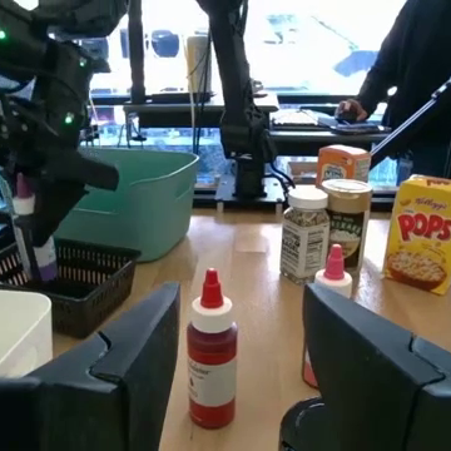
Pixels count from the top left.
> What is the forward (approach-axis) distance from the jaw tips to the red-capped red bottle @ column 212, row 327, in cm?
13.0 cm
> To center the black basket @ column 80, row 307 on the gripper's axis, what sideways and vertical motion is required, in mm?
left: 122 mm; down: 138 mm
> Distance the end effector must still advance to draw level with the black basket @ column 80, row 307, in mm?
226 mm
